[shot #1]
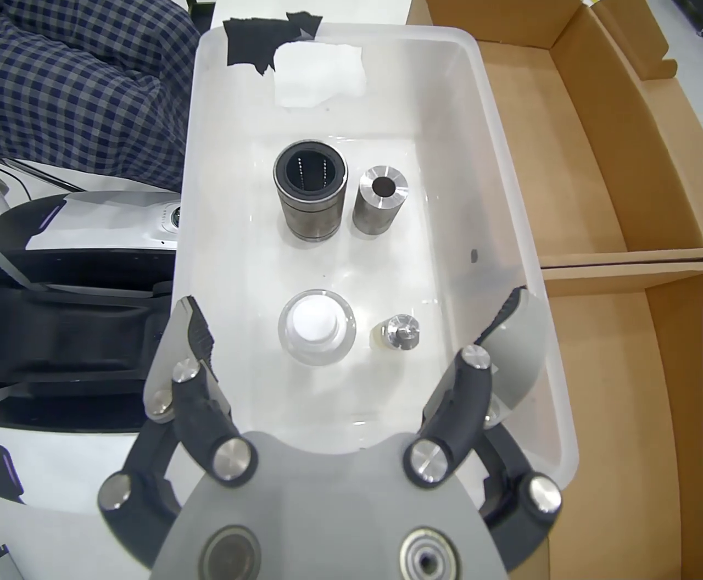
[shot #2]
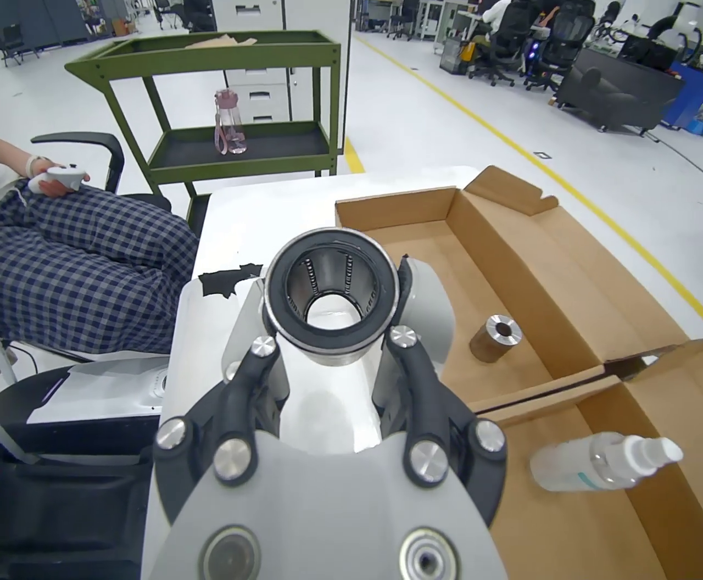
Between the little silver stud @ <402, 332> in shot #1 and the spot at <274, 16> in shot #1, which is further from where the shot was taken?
the spot at <274, 16> in shot #1
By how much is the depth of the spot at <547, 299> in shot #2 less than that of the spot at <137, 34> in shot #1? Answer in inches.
3.4 inches
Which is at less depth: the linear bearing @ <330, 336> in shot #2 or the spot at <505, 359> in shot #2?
the linear bearing @ <330, 336> in shot #2
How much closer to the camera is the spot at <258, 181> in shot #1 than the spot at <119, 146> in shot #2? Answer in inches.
16.7 inches
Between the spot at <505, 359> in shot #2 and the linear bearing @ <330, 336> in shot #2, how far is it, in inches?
about 12.2 inches
